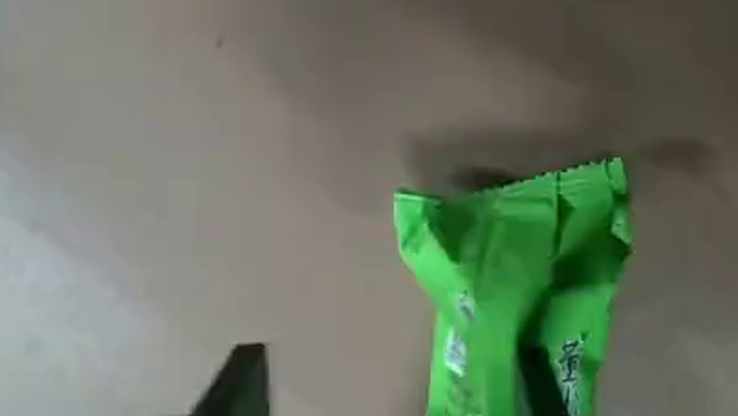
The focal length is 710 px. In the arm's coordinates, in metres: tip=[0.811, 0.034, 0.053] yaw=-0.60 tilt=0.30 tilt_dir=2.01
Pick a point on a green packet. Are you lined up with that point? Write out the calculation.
Green packet: at (515, 303)
Spot straight below the gripper: (445, 324)
Error right in the image ≈ 0.026 m
Error up in the image ≈ 0.015 m
Image right, in the arm's axes = (cos(yaw), sin(yaw)) = (cos(-0.60), sin(-0.60)) = (0.825, -0.565)
Image up, in the arm's axes = (-sin(yaw), cos(yaw)) = (0.565, 0.825)
Move = error right * image right + error up * image up = 0.026 * (0.825, -0.565) + 0.015 * (0.565, 0.825) = (0.030, -0.002) m
Goal = tip + move = (0.811, 0.034) + (0.030, -0.002) = (0.841, 0.032) m
Distance to move = sqrt(0.030^2 + (-0.002)^2) = 0.030 m
Lined up (within 0.02 m)? 0.030 >= 0.02, so no
